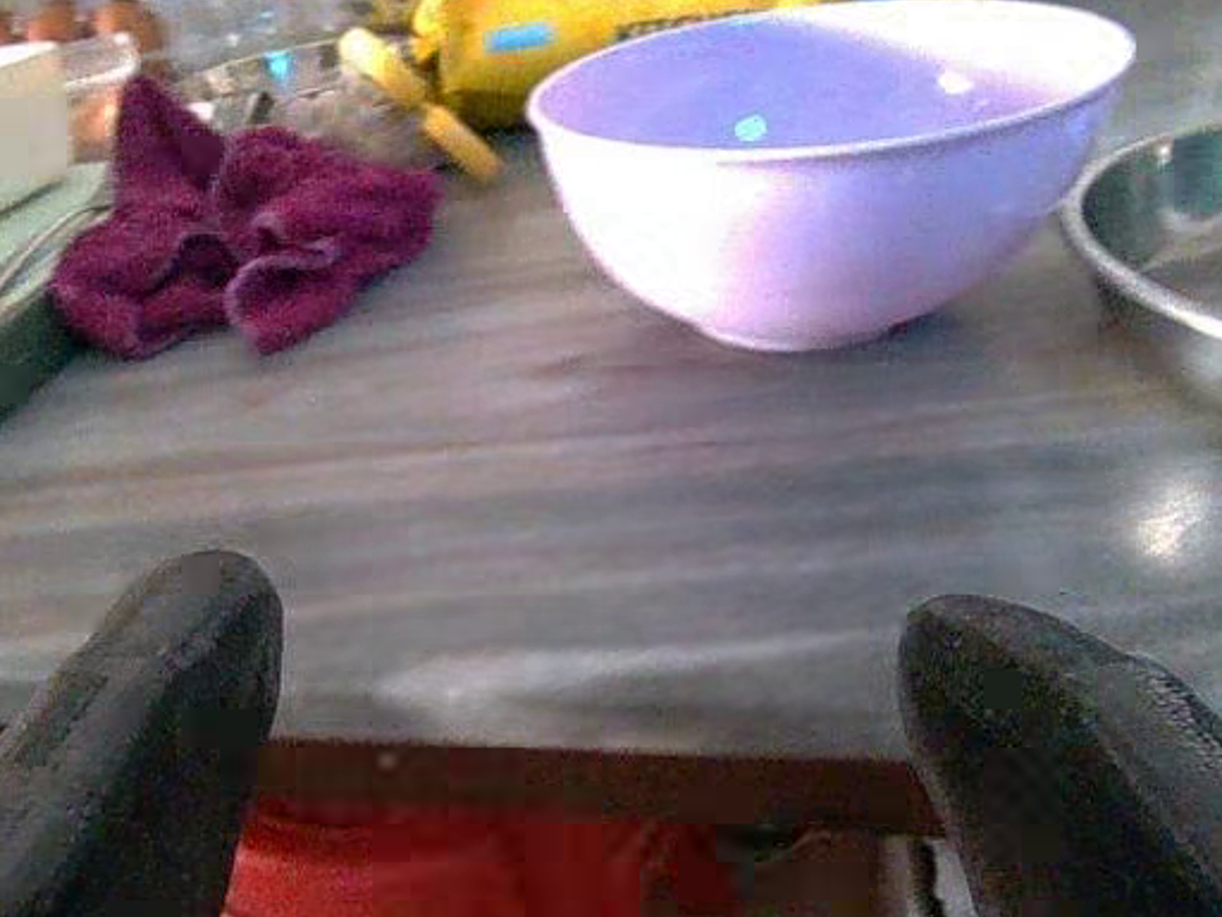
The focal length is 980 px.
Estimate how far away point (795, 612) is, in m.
0.186
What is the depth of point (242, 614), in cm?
8.8
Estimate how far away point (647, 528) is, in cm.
21.2
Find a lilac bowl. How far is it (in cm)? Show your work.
Pixel: (803, 175)
Edge pixels: (570, 214), (1094, 135)
Span in pixels = √((1094 - 570)² + (214 - 135)²) = 530 px
Real span ≈ 11.5 cm
Distance = focal length × real span / span in pixels = 980 × 11.5 / 530 = 21.3 cm
